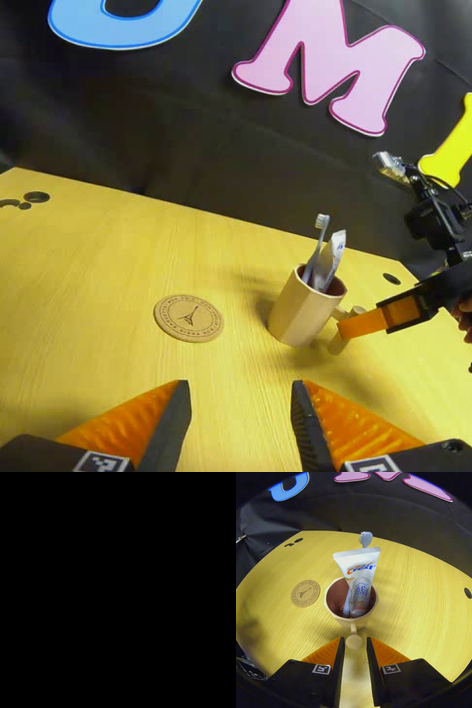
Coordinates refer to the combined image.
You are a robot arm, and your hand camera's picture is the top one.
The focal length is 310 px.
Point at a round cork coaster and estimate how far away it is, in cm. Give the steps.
Location: (188, 317)
Edges: (154, 318), (223, 318)
Apparent size = 223 - 154 = 69 px
Actual size ≈ 9.1 cm
Distance from the camera = focal length × actual size / apparent size = 310 × 9.1 / 69 = 40.9 cm
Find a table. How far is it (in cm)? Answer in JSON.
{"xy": [15, 328], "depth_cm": 25.9}
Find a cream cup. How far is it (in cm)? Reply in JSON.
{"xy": [302, 311], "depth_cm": 38.5}
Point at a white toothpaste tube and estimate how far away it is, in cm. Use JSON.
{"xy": [335, 255], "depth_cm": 38.5}
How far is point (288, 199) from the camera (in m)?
0.70
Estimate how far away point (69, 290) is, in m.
0.35
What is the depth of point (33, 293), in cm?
31.5
